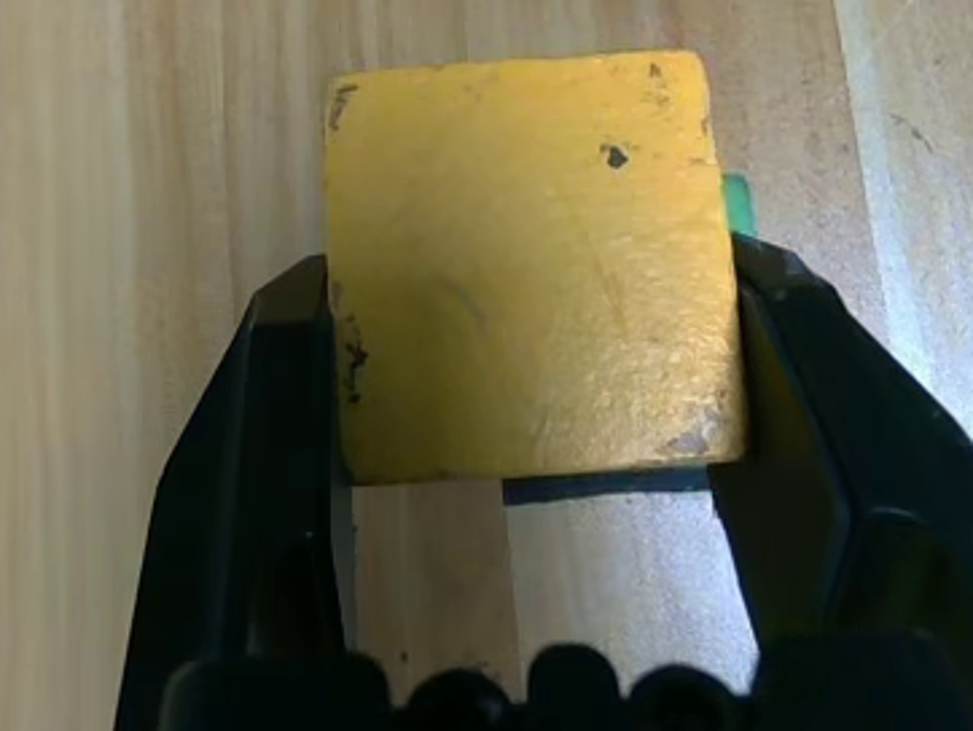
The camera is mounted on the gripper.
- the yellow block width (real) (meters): 0.04
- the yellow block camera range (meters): 0.10
